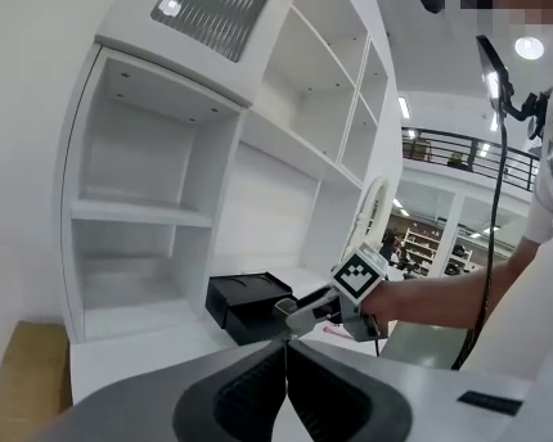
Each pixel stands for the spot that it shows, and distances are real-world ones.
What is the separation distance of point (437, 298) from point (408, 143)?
16.110 feet

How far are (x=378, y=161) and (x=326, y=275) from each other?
121.5 centimetres

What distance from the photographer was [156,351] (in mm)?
295

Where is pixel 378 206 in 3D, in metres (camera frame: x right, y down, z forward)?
(1.070, -0.175, 1.900)

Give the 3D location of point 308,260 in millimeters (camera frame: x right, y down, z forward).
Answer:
(174, 216, 1047)

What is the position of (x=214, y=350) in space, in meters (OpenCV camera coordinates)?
(-0.137, 0.272, 0.350)

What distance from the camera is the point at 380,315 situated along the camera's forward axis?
26.4 centimetres

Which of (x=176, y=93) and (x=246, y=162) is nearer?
(x=176, y=93)

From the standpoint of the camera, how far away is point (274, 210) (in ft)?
2.79

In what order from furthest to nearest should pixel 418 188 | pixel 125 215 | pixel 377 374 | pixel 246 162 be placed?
pixel 418 188 → pixel 246 162 → pixel 125 215 → pixel 377 374

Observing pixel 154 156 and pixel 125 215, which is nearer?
pixel 125 215

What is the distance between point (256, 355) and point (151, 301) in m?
0.49

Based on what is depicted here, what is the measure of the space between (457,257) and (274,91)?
4.52 meters

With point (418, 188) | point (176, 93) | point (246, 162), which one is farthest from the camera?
point (418, 188)

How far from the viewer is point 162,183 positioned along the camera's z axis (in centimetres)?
50.6

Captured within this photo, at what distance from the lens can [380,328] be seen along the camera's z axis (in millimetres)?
271

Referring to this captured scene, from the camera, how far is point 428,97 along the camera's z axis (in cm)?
343.3

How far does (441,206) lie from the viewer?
12.117 feet

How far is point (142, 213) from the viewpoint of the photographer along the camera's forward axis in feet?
0.99

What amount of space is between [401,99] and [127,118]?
550.1cm

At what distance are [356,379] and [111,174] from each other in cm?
59.4

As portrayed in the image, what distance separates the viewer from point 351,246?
5.184ft
